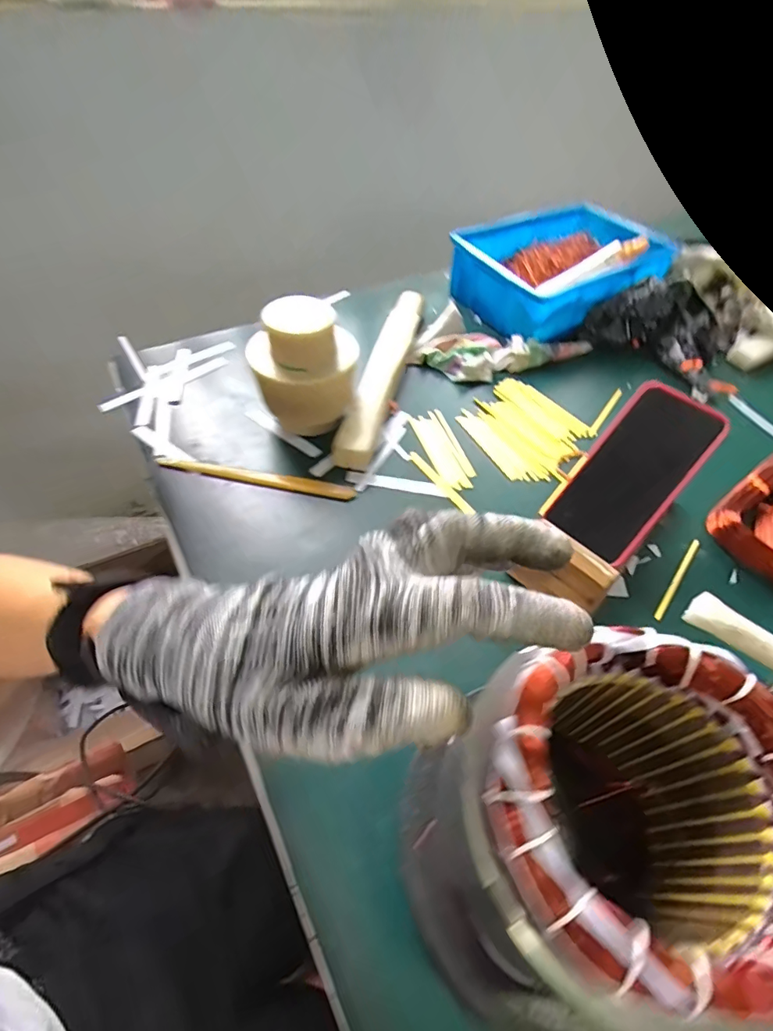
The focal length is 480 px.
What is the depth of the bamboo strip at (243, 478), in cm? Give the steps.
Edges: (155, 459), (356, 495)
True size ≈ 21.6 cm
Apparent size = √((356 - 155)² + (495 - 459)²) = 204 px
Distance from the camera = focal length · true size / apparent size = 480 · 21.6 / 204 = 50.8 cm
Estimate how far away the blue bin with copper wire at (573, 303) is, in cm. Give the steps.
Edges: (450, 293), (678, 254)
True size ≈ 35.8 cm
Apparent size = √((678 - 450)² + (293 - 254)²) = 231 px
Distance from the camera = focal length · true size / apparent size = 480 · 35.8 / 231 = 74.4 cm
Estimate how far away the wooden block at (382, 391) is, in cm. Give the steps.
Edges: (420, 294), (344, 469)
True size ≈ 24.4 cm
Apparent size = √((420 - 344)² + (469 - 294)²) = 191 px
Distance from the camera = focal length · true size / apparent size = 480 · 24.4 / 191 = 61.3 cm
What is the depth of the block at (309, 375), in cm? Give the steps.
Edges: (302, 295), (302, 437)
True size ≈ 15.6 cm
Apparent size = 437 - 295 = 142 px
Distance from the camera = focal length · true size / apparent size = 480 · 15.6 / 142 = 52.7 cm
